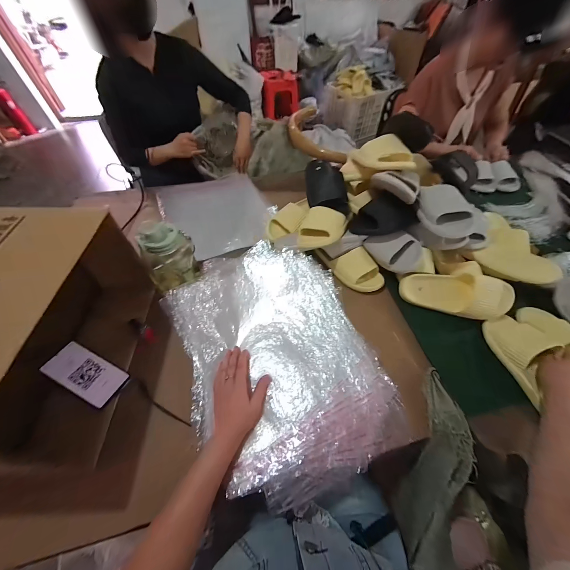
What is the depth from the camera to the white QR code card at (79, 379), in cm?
47.7
